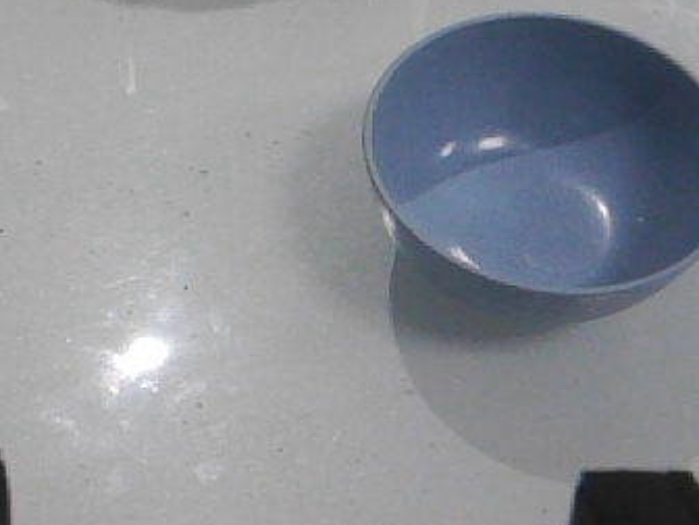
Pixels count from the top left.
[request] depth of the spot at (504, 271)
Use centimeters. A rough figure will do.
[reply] Around 41 centimeters.
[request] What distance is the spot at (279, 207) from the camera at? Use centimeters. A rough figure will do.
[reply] The depth is 43 centimeters.
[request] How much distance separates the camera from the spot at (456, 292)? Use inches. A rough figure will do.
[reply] About 14 inches from the camera.
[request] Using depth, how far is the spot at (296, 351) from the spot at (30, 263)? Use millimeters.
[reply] Estimated: 114 millimeters.
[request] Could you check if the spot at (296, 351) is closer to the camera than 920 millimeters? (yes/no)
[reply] Yes.
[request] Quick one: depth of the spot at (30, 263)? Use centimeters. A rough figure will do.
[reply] Roughly 40 centimeters.
